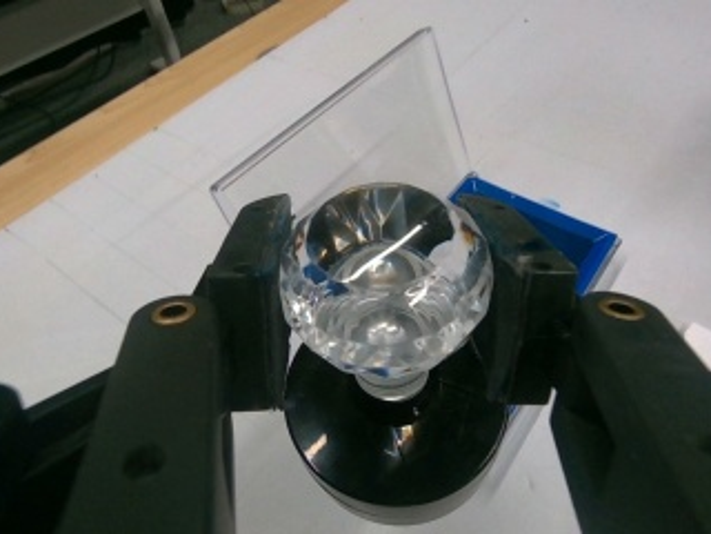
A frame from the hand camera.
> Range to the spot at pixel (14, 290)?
26.3 cm
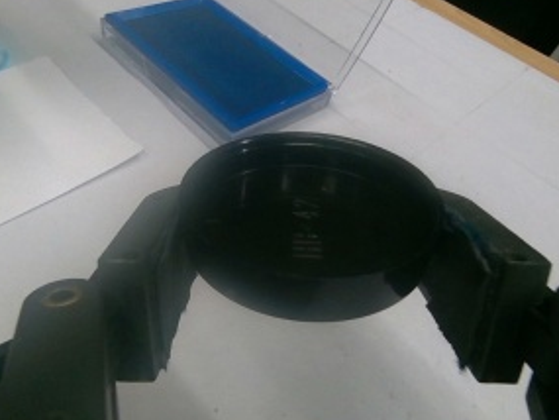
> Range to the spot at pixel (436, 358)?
18.4 cm
